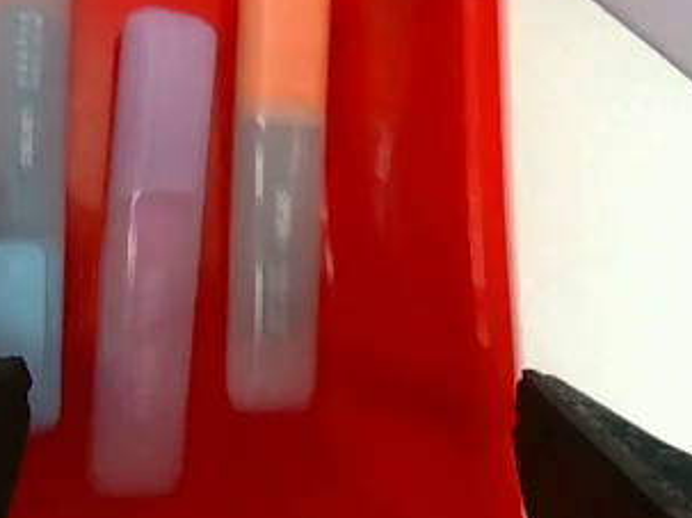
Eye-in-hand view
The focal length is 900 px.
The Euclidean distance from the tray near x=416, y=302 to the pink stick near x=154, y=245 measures 6.5 cm.
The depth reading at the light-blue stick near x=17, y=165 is 20.3 cm.
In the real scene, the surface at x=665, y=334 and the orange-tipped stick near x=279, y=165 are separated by 14.0 cm, point to point.
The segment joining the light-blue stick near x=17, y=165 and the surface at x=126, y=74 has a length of 3.5 cm.
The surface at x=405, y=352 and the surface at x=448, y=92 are 6.0 cm apart.
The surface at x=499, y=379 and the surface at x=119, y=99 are 11.2 cm apart.
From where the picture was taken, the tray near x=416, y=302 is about 20.0 cm away.
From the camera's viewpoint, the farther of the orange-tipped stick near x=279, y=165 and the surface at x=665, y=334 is the surface at x=665, y=334.
